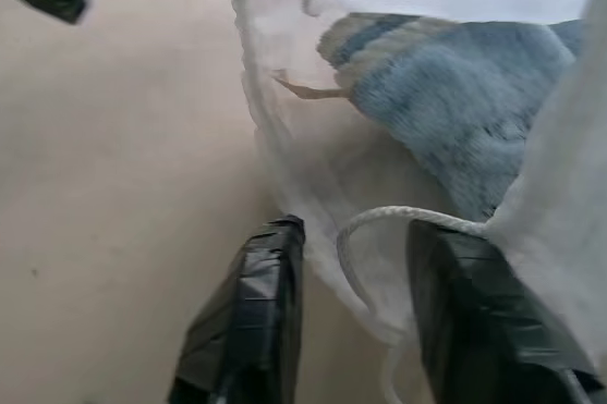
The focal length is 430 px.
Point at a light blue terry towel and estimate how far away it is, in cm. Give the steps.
Location: (459, 90)
Endpoints: (444, 186), (450, 23)
Size in the image = √((450 − 444)² + (186 − 23)²) = 163 px
Actual size ≈ 4.6 cm
Depth = focal length × actual size / size in the image = 430 × 4.6 / 163 = 12.1 cm
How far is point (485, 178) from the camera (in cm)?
10.8
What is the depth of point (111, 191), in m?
0.162
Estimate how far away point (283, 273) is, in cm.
7.0
